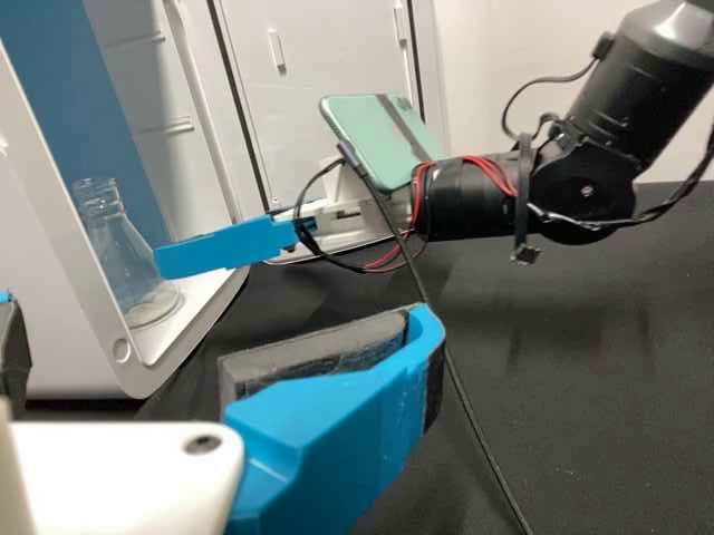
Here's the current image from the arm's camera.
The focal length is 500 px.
Could you estimate how much farther pixel (370, 20) is from the camera than pixel (523, 366), in cm?
18.1
Camera distance of pixel (229, 295), in cm?
55.4
Let me know the depth of pixel (147, 349). I need it in cm.
44.0
